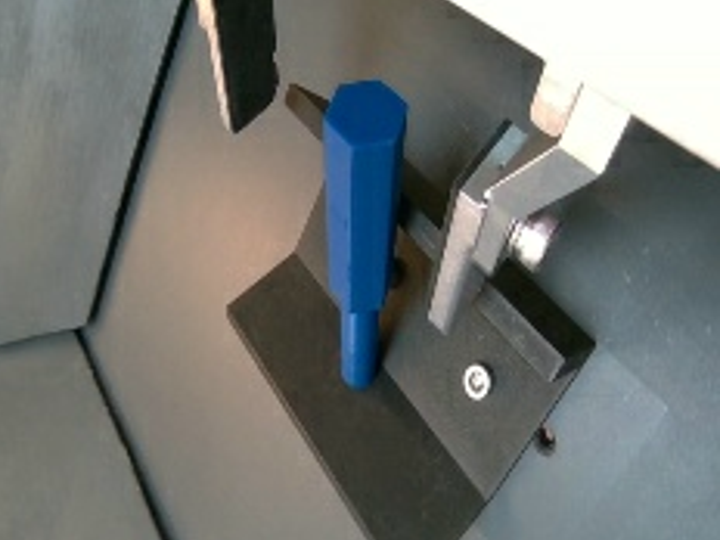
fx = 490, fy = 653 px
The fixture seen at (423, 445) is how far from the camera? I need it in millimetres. approx. 190 mm
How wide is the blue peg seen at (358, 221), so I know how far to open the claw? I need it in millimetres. approx. 20 mm
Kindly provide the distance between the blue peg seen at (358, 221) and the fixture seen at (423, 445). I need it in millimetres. approx. 86 mm
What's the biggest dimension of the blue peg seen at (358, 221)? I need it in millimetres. approx. 98 mm
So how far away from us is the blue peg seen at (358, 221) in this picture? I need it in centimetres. approx. 13.8 cm
